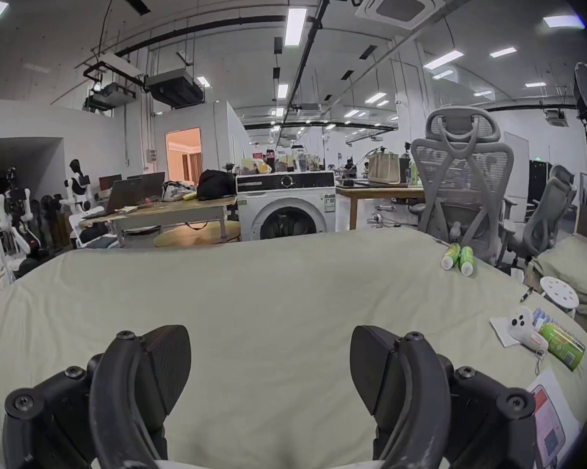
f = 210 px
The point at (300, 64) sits 4.31 m from the camera.
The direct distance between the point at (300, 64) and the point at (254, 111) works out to 3.05 m.
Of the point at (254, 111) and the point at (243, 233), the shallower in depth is the point at (243, 233).
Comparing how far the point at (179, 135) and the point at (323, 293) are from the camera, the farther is the point at (179, 135).
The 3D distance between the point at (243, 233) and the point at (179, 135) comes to 5.88 m.
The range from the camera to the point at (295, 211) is 1.27 m.
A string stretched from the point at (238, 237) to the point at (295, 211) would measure 0.41 m.
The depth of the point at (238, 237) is 1.33 m.
